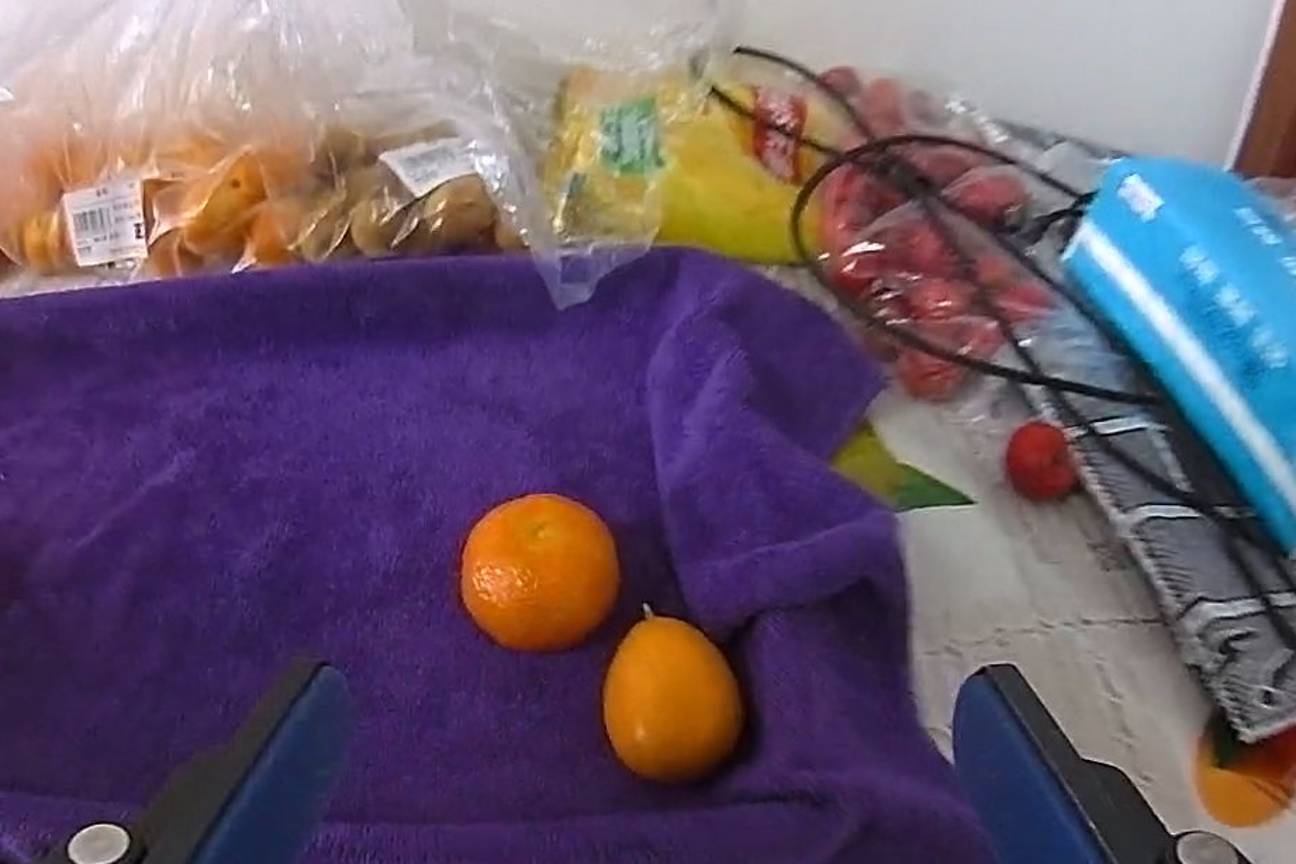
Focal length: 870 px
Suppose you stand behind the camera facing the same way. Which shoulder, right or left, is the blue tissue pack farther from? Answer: left
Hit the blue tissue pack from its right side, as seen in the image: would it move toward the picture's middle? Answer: yes
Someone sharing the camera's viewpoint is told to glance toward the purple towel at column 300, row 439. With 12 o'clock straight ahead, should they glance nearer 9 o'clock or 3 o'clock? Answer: 9 o'clock
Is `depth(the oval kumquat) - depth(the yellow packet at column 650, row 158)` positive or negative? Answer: negative
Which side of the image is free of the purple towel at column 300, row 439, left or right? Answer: right
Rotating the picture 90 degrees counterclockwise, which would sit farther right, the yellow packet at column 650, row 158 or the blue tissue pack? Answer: the blue tissue pack
